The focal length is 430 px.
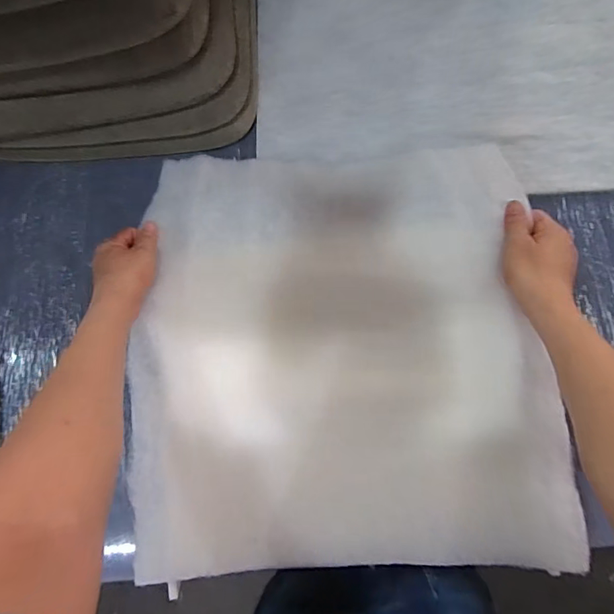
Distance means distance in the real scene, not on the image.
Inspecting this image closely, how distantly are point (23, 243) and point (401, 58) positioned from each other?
63.8cm

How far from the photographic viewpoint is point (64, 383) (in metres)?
0.392

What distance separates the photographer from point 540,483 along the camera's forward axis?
544 millimetres

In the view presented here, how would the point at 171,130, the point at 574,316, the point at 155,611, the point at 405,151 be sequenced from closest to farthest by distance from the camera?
the point at 574,316 → the point at 171,130 → the point at 405,151 → the point at 155,611

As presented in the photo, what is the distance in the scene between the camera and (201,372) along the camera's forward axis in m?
0.540

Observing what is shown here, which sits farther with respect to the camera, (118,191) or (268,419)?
(118,191)

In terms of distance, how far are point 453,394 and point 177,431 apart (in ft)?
1.096

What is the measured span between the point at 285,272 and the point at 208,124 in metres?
0.222

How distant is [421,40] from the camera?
2.011 feet

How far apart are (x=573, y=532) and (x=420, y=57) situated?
64.0cm

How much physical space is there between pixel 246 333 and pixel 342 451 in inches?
7.25

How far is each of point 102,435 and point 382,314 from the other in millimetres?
332

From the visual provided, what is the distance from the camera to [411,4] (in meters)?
0.613

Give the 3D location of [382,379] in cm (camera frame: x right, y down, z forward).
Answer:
(9.0, 8.4, 54.7)

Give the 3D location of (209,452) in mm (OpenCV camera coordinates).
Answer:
(-120, 172, 547)

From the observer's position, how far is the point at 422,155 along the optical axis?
58.7cm

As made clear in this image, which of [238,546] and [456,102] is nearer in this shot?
[238,546]

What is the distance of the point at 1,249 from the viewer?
62.6 cm

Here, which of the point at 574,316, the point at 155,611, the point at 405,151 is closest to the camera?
the point at 574,316

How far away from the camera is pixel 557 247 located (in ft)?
1.593

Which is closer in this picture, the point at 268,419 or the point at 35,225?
the point at 268,419

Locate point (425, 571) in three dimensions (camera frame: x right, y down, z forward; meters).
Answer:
(0.138, 0.307, 0.563)

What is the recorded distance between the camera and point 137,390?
54.9 centimetres
